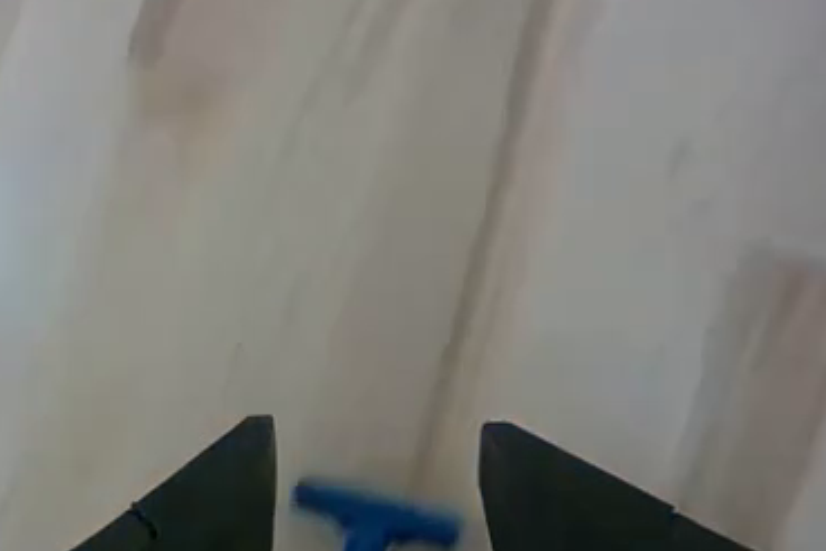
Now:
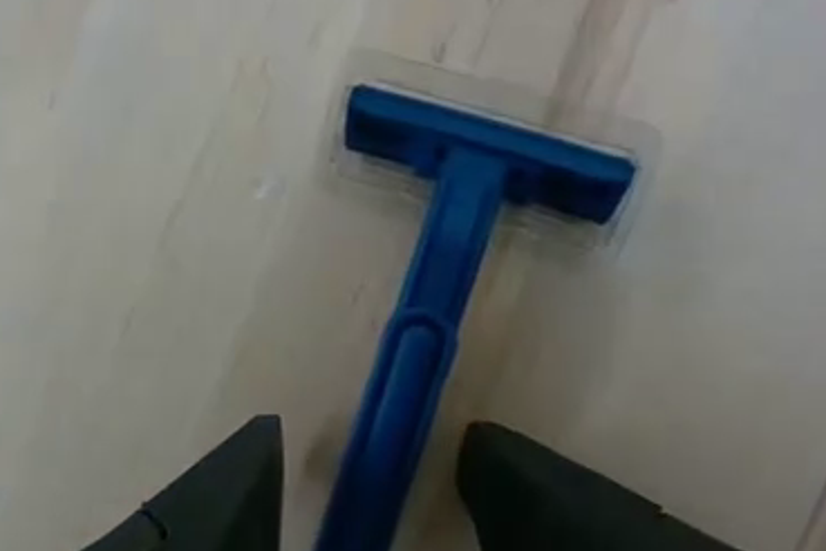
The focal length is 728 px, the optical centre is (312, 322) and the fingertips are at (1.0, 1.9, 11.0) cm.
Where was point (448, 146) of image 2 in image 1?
[352, 514]
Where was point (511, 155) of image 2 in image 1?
[388, 518]
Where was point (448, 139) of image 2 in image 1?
[353, 508]
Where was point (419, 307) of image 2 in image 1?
out of view
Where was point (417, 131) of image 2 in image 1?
[335, 501]
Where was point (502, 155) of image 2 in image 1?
[382, 519]
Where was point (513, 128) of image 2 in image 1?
[389, 499]
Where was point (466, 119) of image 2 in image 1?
[362, 492]
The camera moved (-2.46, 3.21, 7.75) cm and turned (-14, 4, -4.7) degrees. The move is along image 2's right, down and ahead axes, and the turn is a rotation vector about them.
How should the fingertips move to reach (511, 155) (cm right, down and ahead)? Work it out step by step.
In image 1: (388, 518)
Lens distortion: small
Without the rotation = (388, 518) rotated by (14, -4, 4.7) degrees = (326, 339)
Parallax in x = 326 - 511 = -185 px
Pixels from centre = 326 - 312 = 14 px
Depth = (focal length × move right - pixels from centre × move ahead) / parallax = (728 × (-2.46) - 14 × 7.75) / (-185) = (-1790.88 - 108.5) / (-185) = -1899.38 / (-185) = 10.3 cm
Right of the camera = (x - centre x) × depth / focal length = (511 - 312) × 10.3 / 728 = 2.8 cm
Down from the camera = (y - centre y) × depth / focal length = (155 - 322) × 10.3 / 728 = -2.4 cm
Offset = (right, down, depth) - fingertips = (2.8, -2.4, 10.3) - (1.0, 1.9, 11.0) = (1.8, -4.3, -0.7) cm
Would the fingertips close on that exact spot? no
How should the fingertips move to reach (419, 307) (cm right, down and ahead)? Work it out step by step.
In image 1: out of view, so can't triangulate
Depth by eye ≈ 9.9 cm
Right of the camera = (x - centre x) × depth / focal length = (419 - 312) × 9.9 / 728 = 1.5 cm
Down from the camera = (y - centre y) × depth / focal length = (307 - 322) × 9.9 / 728 = -0.2 cm
Offset = (right, down, depth) - fingertips = (1.5, -0.2, 9.9) - (1.0, 1.9, 11.0) = (0.5, -2.1, -1.1) cm
Would the fingertips close on that exact spot? no
